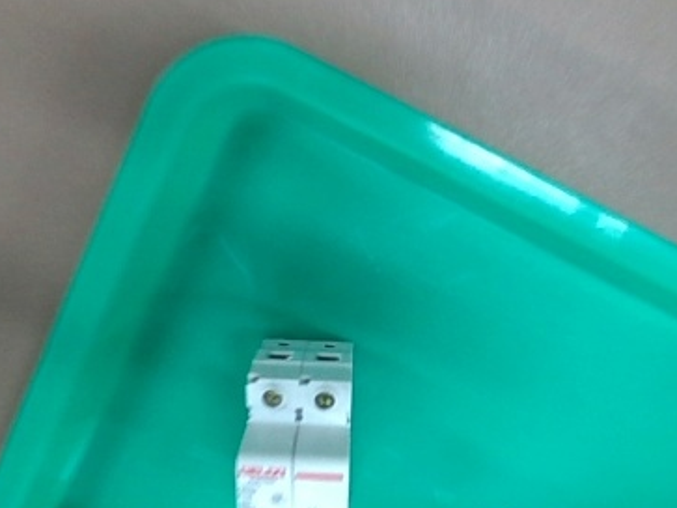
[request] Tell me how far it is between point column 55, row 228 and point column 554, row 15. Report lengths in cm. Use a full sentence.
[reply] The estimated distance from point column 554, row 15 to point column 55, row 228 is 20.1 centimeters.
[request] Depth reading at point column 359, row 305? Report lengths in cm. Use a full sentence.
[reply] The image puts point column 359, row 305 at a depth of 28.0 centimeters.
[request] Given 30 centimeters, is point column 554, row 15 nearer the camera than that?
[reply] yes
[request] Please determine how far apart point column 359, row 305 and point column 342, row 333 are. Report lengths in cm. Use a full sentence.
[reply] The segment joining point column 359, row 305 and point column 342, row 333 has a length of 1.3 centimeters.
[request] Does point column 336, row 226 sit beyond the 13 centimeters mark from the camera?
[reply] yes
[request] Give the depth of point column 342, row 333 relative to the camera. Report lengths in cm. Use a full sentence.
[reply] Point column 342, row 333 has a depth from the camera of 28.3 centimeters.
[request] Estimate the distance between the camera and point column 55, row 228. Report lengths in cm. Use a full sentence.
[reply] The camera sees point column 55, row 228 at a depth of 27.9 centimeters.
